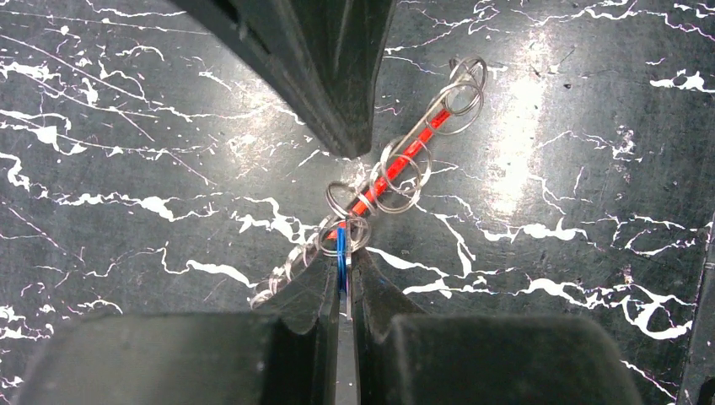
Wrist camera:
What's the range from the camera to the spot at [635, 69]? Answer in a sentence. Measured from the camera, the spot at [635, 69] is 20.8cm away.
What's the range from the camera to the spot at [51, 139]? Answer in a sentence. Measured from the camera, the spot at [51, 139] is 27.6cm away.
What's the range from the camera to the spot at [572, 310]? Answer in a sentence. Measured from the camera, the spot at [572, 310] is 21.5cm away.
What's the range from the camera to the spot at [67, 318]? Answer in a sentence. Measured from the camera, the spot at [67, 318] is 27.5cm away.
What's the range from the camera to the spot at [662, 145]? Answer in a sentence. Measured from the camera, the spot at [662, 145] is 20.6cm away.
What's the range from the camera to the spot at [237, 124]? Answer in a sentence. Measured from the camera, the spot at [237, 124] is 25.0cm away.
